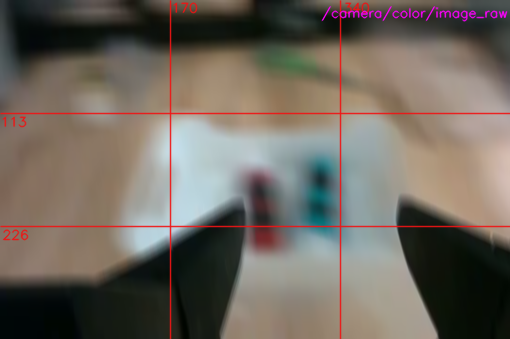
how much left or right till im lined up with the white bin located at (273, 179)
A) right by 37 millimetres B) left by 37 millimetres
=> B
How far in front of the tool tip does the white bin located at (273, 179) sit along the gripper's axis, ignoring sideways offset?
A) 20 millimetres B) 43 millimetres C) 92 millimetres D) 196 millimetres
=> D
